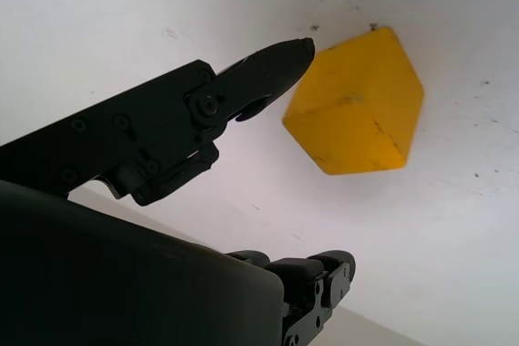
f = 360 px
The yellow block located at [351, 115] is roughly 2.8 in across.
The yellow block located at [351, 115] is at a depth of 6.1 in.
